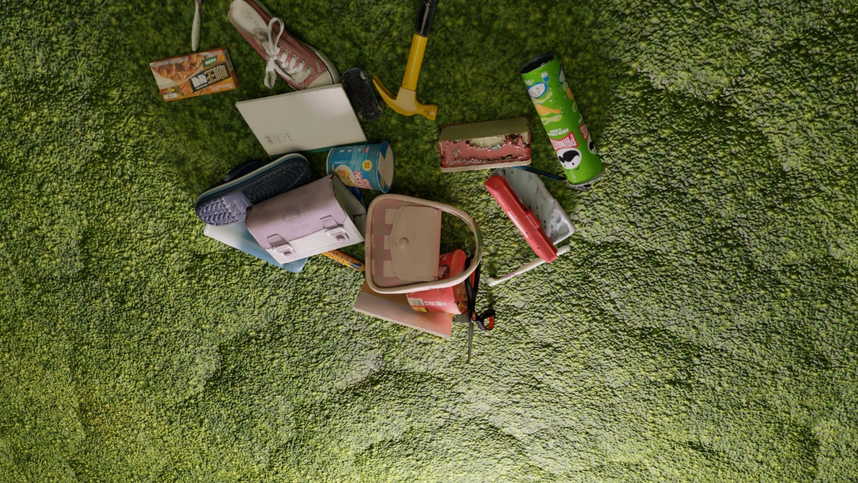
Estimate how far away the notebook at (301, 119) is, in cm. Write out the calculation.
Edge pixels: (251, 130), (355, 111)
True size ≈ 19.9 cm
Apparent size = √((355 - 251)² + (130 - 111)²) = 106 px
Focal length ≈ 620 px
Distance from the camera = focal length × true size / apparent size = 620 × 19.9 / 106 = 116.4 cm
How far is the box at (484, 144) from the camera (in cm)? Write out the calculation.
Edge pixels: (438, 148), (530, 140)
True size ≈ 17.0 cm
Apparent size = √((530 - 438)² + (148 - 140)²) = 92 px
Distance from the camera = focal length × true size / apparent size = 620 × 17.0 / 92 = 114.6 cm
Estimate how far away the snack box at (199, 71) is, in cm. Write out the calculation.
Edge pixels: (156, 81), (233, 66)
True size ≈ 14.9 cm
Apparent size = √((233 - 156)² + (81 - 66)²) = 78 px
Distance from the camera = focal length × true size / apparent size = 620 × 14.9 / 78 = 118.4 cm
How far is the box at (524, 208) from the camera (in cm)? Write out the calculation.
Edge pixels: (493, 171), (556, 256)
True size ≈ 20.5 cm
Apparent size = √((556 - 493)² + (256 - 171)²) = 106 px
Distance from the camera = focal length × true size / apparent size = 620 × 20.5 / 106 = 119.9 cm
